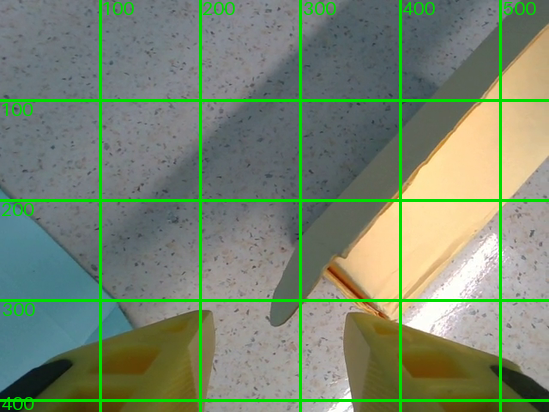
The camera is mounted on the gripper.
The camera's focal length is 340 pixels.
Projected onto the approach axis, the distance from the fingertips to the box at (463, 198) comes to 4 cm.
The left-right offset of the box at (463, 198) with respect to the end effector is 7 cm to the right.
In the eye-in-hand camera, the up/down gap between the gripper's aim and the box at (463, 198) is 2 cm up.
